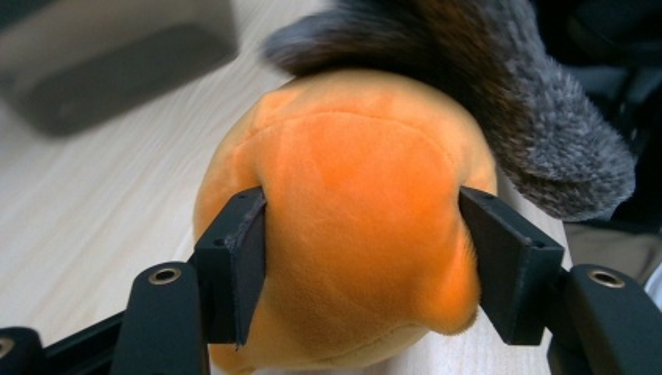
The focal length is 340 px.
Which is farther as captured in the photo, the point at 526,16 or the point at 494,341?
the point at 494,341

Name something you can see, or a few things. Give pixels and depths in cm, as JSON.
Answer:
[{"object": "ball", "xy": [352, 227], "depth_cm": 8.6}]

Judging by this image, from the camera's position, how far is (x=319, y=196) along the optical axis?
0.09 metres

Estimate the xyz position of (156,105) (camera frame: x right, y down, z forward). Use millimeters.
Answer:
(-157, -74, 304)

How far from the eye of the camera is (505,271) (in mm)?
76

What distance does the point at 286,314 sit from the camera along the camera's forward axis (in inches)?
3.67

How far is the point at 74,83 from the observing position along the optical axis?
31.2 cm

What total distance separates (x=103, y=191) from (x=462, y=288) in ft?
0.84

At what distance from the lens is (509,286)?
74 mm

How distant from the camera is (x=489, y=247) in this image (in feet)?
0.27

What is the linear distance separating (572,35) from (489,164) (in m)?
0.29

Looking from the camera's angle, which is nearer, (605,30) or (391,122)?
(391,122)

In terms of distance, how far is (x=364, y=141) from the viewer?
0.299ft

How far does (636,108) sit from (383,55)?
5.019 ft

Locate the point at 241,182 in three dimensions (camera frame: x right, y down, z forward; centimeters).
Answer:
(-2.8, -0.2, 10.6)

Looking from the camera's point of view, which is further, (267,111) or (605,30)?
(605,30)

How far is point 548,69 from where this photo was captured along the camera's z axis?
0.407ft

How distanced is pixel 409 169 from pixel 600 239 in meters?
0.33
